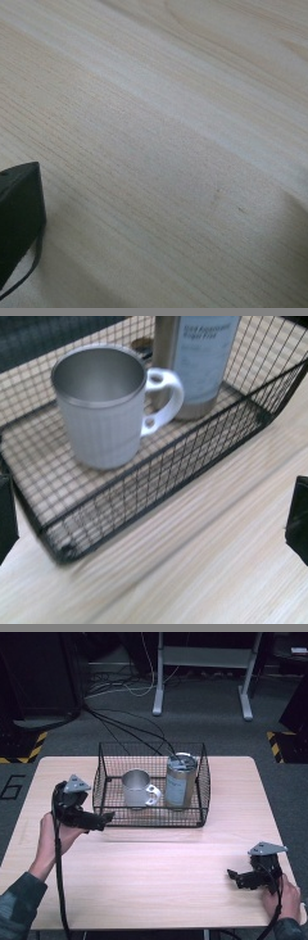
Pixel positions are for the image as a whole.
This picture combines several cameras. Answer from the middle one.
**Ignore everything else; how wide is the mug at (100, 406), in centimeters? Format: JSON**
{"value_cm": 11.5}

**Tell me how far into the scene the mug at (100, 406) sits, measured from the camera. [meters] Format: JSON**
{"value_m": 0.238}

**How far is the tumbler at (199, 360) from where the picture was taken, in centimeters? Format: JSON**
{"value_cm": 28.5}

